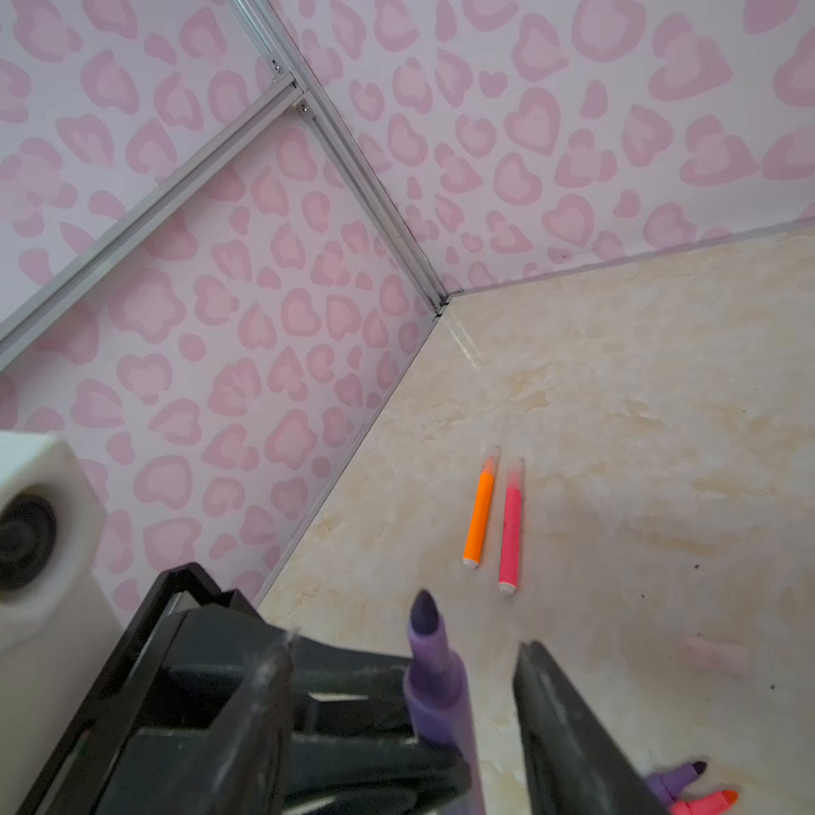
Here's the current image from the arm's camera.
What left-right and up-down translation of the end effector aligns it with the purple pen near <437, 697>, leaving depth alone? 0.9 cm right / 0.8 cm down.
From the tips of the fingers, how far forward along the approach axis is the orange pen near <492, 454>? 37.7 cm.
How much more must the gripper move forward for its fingers to be level with the pink pen near <510, 553>? 25.1 cm.
What's the distance from my viewpoint to the purple pen near <437, 697>? 9.7 cm.
Q: lateral offset of the pink pen near <510, 553> from the end effector's fingertips. 10.3 cm right.
